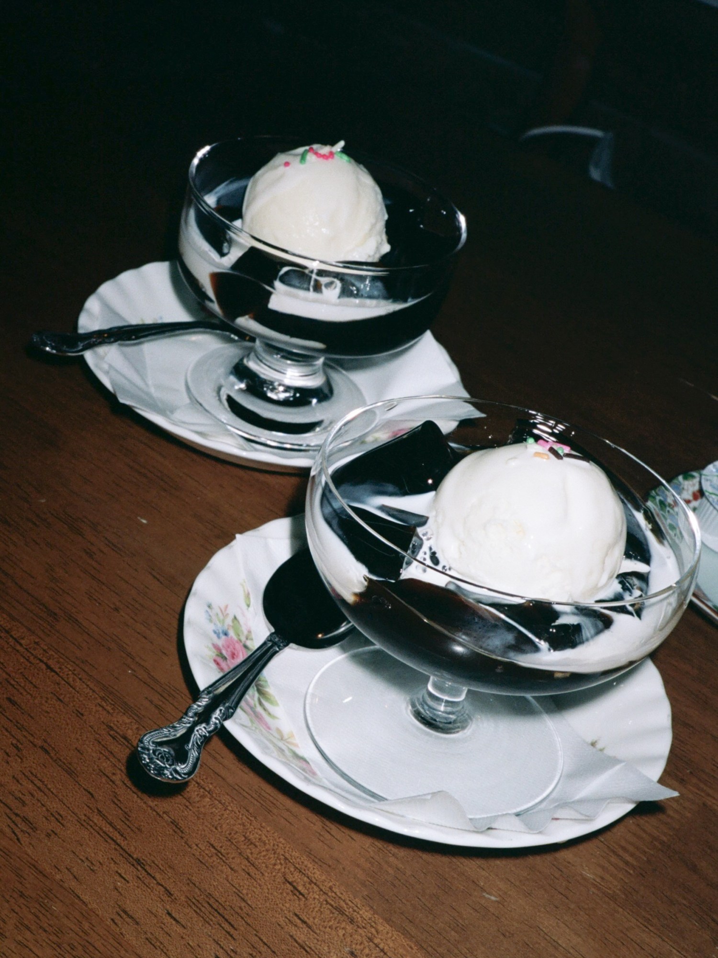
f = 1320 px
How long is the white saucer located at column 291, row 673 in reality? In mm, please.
141
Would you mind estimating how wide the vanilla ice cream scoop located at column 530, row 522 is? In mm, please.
53
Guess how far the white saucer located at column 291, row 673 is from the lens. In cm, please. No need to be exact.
38
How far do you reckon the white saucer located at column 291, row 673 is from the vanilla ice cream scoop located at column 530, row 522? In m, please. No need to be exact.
0.08
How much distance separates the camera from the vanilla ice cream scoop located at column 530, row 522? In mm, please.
354
